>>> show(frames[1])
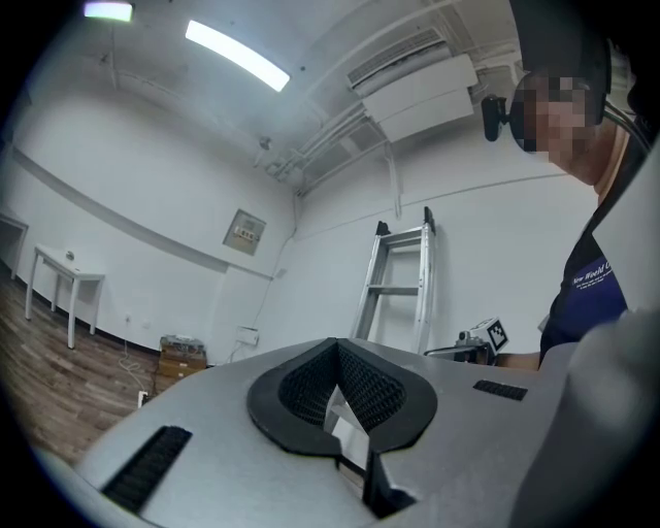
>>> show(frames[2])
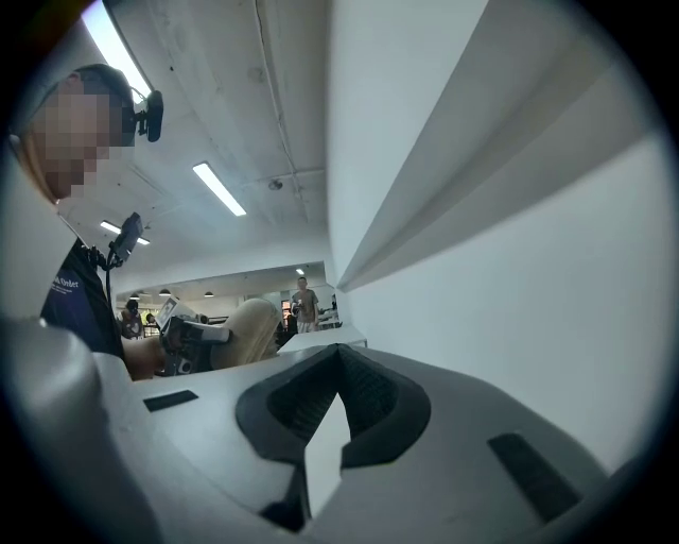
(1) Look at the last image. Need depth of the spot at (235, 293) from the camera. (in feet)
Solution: Depth: 20.2 feet.
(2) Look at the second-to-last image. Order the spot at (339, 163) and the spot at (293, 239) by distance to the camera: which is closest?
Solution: Pretty sure it's the spot at (339, 163).
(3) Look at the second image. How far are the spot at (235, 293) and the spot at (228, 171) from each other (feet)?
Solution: 18.1 feet or so.
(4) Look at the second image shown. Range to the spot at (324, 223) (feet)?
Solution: 12.4 feet, roughly.
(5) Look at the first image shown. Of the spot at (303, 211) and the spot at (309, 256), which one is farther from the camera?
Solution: The spot at (303, 211) sits farther back.
